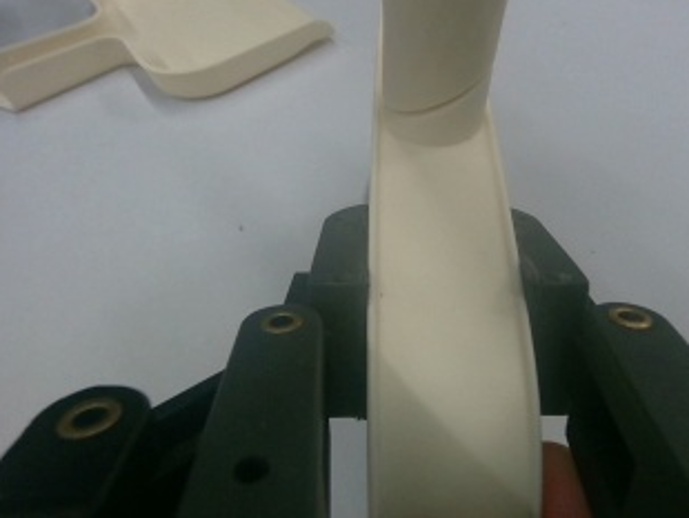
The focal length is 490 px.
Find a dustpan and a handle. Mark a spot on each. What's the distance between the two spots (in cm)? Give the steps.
Dustpan: at (205, 34), depth ≈ 30.0 cm
Handle: at (32, 70), depth ≈ 26.2 cm
Offset in the image plane ≈ 8.8 cm
Depth offset = 30.0 − 26.2 = 3.8 cm
Total distance = √(offset in the image plane² + depth offset²) = √(8.8² + 3.8²) = 9.6 cm
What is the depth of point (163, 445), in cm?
6.4
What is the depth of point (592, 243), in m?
0.187
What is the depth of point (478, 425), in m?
0.069
